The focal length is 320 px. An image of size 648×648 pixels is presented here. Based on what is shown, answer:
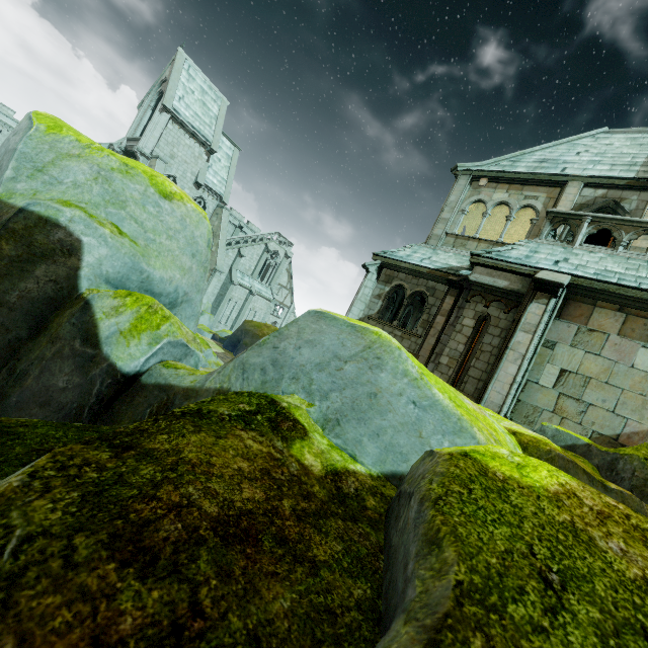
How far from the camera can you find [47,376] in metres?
2.63

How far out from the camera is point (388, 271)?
14789mm

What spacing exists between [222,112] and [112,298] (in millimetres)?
35402

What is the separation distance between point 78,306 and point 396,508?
123 inches

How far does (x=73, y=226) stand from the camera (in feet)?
9.91

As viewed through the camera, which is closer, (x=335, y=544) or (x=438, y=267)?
(x=335, y=544)

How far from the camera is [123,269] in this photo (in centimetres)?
339

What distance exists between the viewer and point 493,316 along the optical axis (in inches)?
391

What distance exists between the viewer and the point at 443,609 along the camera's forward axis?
63 cm

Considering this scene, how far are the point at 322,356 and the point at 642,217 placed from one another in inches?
577

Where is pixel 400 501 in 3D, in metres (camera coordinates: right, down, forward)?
(0.30, 0.69, 1.26)

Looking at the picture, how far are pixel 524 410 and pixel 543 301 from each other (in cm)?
299

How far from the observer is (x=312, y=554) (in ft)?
3.34

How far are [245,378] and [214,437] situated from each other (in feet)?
3.93

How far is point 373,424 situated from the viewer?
213 cm

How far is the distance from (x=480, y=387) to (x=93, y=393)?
31.4ft

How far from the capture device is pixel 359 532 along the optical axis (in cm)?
131

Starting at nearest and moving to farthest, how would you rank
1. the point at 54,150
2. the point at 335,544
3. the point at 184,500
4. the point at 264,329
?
the point at 184,500 → the point at 335,544 → the point at 54,150 → the point at 264,329

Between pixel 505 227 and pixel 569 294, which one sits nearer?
pixel 569 294

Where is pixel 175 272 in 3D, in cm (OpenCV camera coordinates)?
(-181, -62, 395)

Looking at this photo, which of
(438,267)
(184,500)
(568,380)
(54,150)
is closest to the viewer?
(184,500)

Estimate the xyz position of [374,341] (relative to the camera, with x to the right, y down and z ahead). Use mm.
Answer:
(379, 134, 2447)

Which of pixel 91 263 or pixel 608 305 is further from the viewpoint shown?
pixel 608 305
